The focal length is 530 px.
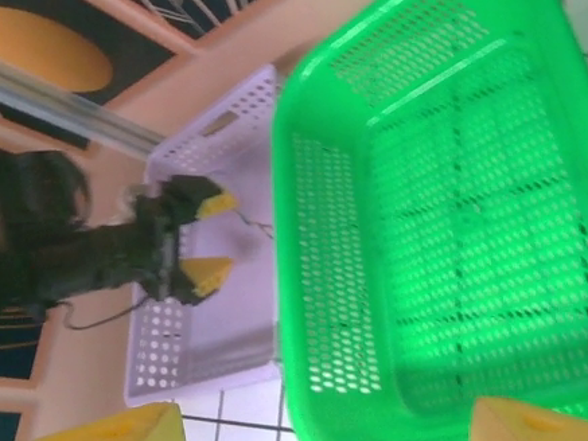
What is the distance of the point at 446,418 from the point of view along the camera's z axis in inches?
15.60

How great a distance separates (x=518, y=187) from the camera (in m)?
0.415

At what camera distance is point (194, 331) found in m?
0.677

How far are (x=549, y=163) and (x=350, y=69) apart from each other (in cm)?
20.5

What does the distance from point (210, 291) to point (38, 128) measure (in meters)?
0.442

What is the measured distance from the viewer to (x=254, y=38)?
648mm

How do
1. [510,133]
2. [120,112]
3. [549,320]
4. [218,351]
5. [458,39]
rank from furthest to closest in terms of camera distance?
[120,112]
[218,351]
[458,39]
[510,133]
[549,320]

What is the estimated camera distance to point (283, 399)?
21.05 inches

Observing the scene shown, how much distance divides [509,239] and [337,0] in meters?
0.325

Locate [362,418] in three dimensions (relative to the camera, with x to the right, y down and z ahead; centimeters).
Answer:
(5.3, 15.3, 40.4)

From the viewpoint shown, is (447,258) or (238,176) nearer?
(447,258)

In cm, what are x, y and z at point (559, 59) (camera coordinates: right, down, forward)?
(16.6, -10.0, 32.5)

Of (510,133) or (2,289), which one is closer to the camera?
(2,289)

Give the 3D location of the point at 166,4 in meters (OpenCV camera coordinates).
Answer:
(-0.145, -0.246, 0.613)

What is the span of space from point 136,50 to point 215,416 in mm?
467

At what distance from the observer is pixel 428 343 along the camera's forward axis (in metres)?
0.431

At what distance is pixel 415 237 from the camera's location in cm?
47.2

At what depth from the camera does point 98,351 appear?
2.618 feet

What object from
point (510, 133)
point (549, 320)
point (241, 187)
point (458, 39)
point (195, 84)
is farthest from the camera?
point (195, 84)

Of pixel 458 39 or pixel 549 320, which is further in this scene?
pixel 458 39

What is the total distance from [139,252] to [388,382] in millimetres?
243

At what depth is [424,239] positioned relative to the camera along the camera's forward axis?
1.524ft

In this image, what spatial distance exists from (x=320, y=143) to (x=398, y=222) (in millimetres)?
112
